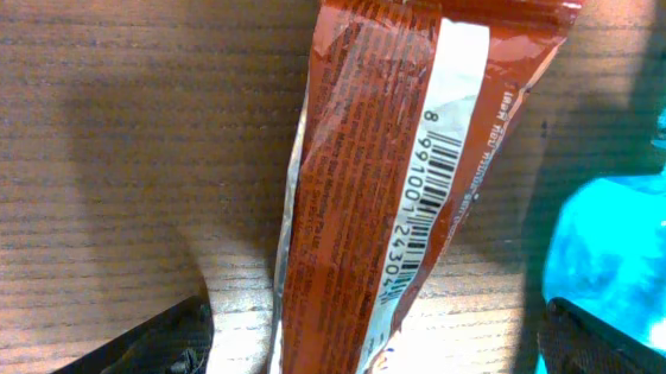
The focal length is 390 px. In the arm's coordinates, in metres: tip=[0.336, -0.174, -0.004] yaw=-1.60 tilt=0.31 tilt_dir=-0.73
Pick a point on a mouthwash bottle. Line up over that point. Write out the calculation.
Mouthwash bottle: at (647, 264)
Where the gripper would land: (368, 319)
Error right in the image ≈ 0.055 m
Error up in the image ≈ 0.020 m
Image right, in the arm's axes = (cos(yaw), sin(yaw)) = (cos(-1.60), sin(-1.60)) = (-0.029, -1.000)
Image up, in the arm's axes = (-sin(yaw), cos(yaw)) = (1.000, -0.029)
Move = error right · image right + error up · image up = 0.055 · (-0.029, -1.000) + 0.020 · (1.000, -0.029) = (0.018, -0.056) m
New position = tip + move = (0.336, -0.174) + (0.018, -0.056) = (0.354, -0.230) m
Distance to move = √(0.018² + (-0.056)²) = 0.059 m
Already lined up (within 0.02 m)? 0.059 ≥ 0.02, so no
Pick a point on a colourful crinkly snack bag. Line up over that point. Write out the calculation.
Colourful crinkly snack bag: at (438, 39)
Where the gripper would land: (368, 319)
Error right in the image ≈ 0.008 m
Error up in the image ≈ 0.063 m
Image right, in the arm's axes = (cos(yaw), sin(yaw)) = (cos(-1.60), sin(-1.60)) = (-0.029, -1.000)
Image up, in the arm's axes = (-sin(yaw), cos(yaw)) = (1.000, -0.029)
Move = error right · image right + error up · image up = 0.008 · (-0.029, -1.000) + 0.063 · (1.000, -0.029) = (0.063, -0.010) m
New position = tip + move = (0.336, -0.174) + (0.063, -0.010) = (0.399, -0.184) m
Distance to move = √(0.063² + (-0.010)²) = 0.064 m
Already lined up (within 0.02 m)? 0.064 ≥ 0.02, so no
